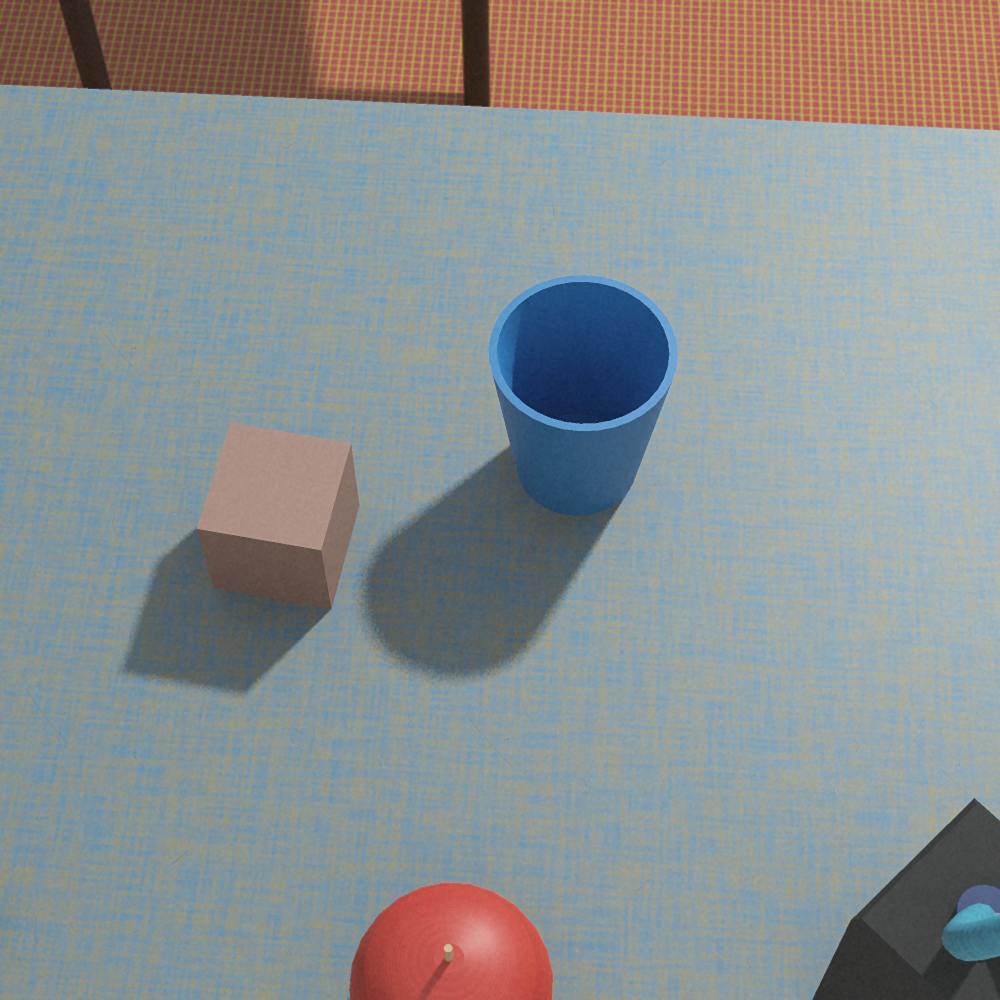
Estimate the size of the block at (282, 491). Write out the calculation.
Real size ≈ 6.3 cm
Edges: (264, 596), (292, 433)
Apparent size = √((292 - 264)² + (596 - 433)²) = 165 px
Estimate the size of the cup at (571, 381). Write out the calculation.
Real size ≈ 9.0 cm
Edges: (529, 494), (611, 279)
Apparent size = √((611 - 529)² + (494 - 279)²) = 230 px
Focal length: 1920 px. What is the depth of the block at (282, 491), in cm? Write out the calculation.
Depth = focal length × real size / apparent size = 1920 × 6.3 / 165 = 73.3 cm
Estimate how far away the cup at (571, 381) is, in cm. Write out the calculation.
Depth = focal length × real size / apparent size = 1920 × 9.0 / 230 = 75.1 cm
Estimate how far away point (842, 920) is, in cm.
65.7
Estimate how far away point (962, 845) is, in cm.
56.5
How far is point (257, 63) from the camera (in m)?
2.043
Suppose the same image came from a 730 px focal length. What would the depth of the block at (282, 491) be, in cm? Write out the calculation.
Depth = focal length × real size / apparent size = 730 × 6.3 / 165 = 27.9 cm
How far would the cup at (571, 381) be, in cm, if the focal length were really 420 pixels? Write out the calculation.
Depth = focal length × real size / apparent size = 420 × 9.0 / 230 = 16.4 cm
